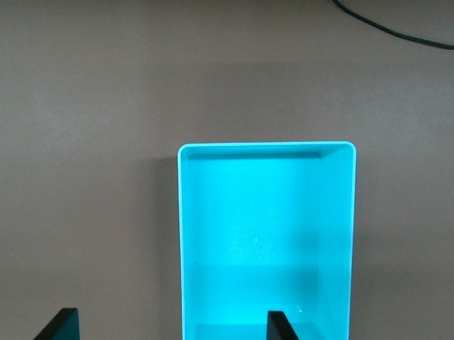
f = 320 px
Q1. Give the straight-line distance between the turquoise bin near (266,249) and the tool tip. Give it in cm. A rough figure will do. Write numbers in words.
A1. forty-one centimetres

